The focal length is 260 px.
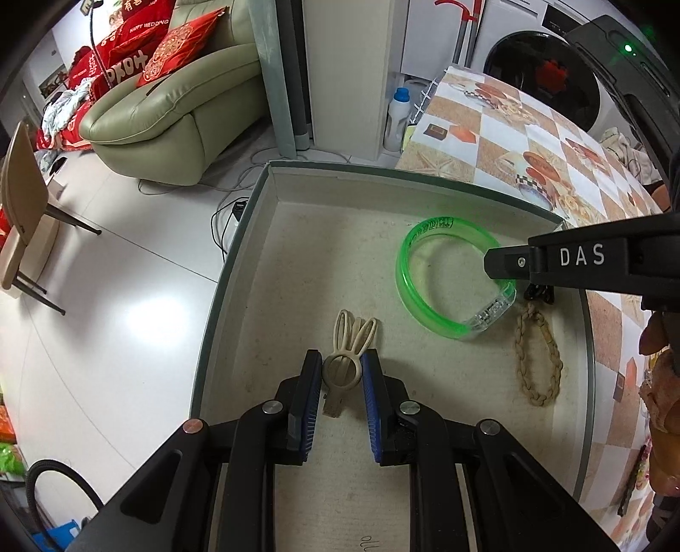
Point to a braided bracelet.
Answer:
(538, 361)

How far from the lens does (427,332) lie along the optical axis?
13.6cm

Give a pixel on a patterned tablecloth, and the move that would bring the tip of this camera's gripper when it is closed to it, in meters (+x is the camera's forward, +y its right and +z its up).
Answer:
[502,140], offset (0.086, 0.176, 0.201)

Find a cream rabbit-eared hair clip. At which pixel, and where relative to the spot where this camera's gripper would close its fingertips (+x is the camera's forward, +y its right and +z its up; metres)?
[347, 361], offset (-0.003, 0.002, -0.001)

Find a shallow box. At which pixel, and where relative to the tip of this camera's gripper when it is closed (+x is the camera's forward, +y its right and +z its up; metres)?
[255, 238], offset (0.012, -0.050, 0.065)

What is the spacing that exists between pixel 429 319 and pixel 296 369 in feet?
0.24

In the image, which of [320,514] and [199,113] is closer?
[320,514]

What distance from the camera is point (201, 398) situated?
9.5cm

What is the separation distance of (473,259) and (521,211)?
5.1cm

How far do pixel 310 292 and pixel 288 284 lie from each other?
1.4 centimetres

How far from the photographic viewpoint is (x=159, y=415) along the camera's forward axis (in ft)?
1.97

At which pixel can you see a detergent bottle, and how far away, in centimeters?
(398, 119), 83.7 centimeters

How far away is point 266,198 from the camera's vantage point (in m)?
0.15

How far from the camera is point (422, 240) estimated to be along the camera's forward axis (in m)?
0.16

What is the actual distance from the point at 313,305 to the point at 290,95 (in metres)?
0.87

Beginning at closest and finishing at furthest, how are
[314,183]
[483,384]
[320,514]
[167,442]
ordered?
[167,442], [320,514], [483,384], [314,183]

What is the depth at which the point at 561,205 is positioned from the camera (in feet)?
0.61

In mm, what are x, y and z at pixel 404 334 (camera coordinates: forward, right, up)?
(136, 33, -24)

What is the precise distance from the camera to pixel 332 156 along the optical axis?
959 millimetres

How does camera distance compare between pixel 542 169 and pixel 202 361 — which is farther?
pixel 542 169

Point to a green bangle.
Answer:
(429,289)

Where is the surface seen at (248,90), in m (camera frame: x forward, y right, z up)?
(0.649, -0.317, 0.674)

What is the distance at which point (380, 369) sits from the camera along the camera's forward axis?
103 mm
